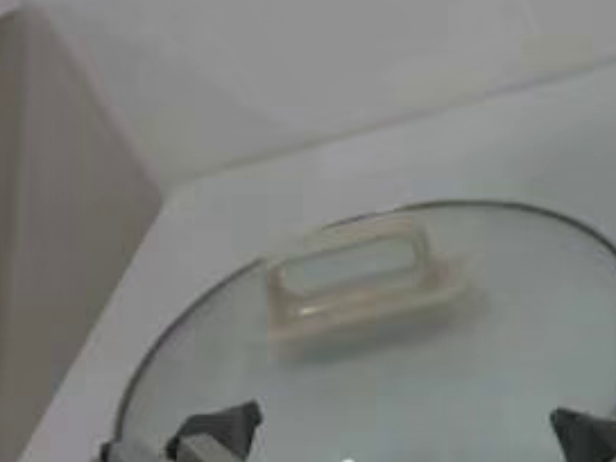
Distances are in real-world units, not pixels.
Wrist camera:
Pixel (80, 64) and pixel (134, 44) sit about 2.2 inches from each other.
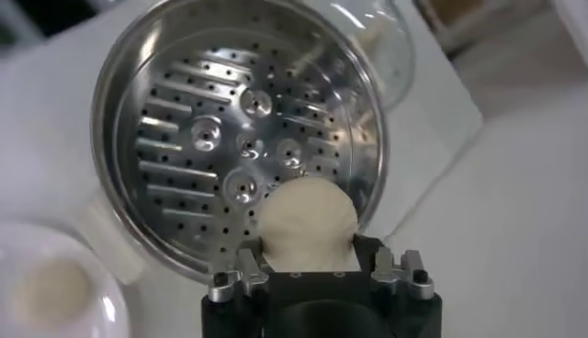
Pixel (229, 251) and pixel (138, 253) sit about 4.1 inches from each other.
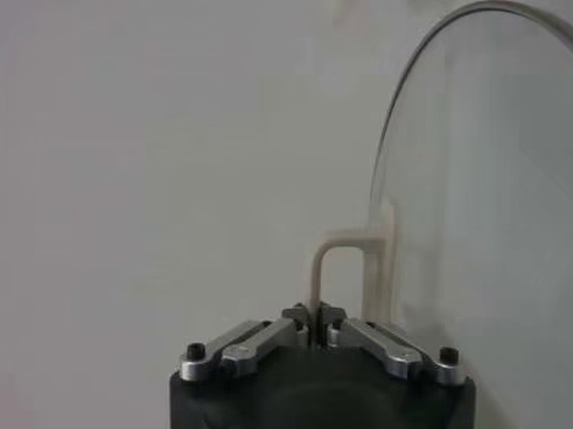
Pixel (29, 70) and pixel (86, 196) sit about 6.7 inches from each other.
